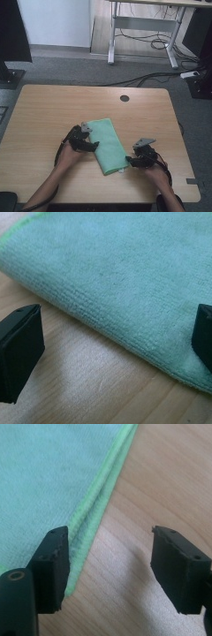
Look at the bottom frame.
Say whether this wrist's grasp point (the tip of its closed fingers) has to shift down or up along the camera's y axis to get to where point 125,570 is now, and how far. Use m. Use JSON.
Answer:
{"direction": "down", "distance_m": 0.018}

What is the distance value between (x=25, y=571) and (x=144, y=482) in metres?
0.107

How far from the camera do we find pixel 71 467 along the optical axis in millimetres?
133

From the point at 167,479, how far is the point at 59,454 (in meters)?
0.081

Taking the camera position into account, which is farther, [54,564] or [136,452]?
[136,452]

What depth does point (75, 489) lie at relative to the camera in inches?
4.63

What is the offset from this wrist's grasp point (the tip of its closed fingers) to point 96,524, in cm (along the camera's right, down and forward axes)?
(-0.8, -1.0, 1.2)

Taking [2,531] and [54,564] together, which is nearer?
[54,564]

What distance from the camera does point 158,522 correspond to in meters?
0.131

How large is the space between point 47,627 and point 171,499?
11.3cm

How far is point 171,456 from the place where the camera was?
153 millimetres

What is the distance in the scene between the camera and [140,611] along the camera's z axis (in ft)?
0.359

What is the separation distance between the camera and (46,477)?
0.115 metres

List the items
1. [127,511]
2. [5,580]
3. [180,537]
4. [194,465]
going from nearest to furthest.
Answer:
[5,580] → [180,537] → [127,511] → [194,465]

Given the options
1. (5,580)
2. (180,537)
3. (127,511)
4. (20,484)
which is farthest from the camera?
(127,511)

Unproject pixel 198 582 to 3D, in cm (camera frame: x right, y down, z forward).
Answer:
(3.3, 1.9, 7.1)

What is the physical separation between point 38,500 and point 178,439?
12.6cm

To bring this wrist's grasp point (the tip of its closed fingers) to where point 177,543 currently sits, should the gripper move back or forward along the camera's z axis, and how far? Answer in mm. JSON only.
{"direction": "back", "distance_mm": 33}

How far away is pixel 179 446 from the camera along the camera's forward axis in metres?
0.158

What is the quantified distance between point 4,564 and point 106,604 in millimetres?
59

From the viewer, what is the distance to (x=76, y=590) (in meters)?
0.109

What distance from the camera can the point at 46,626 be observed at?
0.331ft

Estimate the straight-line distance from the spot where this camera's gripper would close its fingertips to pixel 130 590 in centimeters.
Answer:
3.1

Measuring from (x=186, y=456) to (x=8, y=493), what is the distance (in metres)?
0.134

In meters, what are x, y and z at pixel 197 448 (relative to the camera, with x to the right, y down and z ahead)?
(0.074, -0.066, 0.160)

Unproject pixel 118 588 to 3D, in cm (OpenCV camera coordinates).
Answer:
(0.7, 3.4, 11.3)
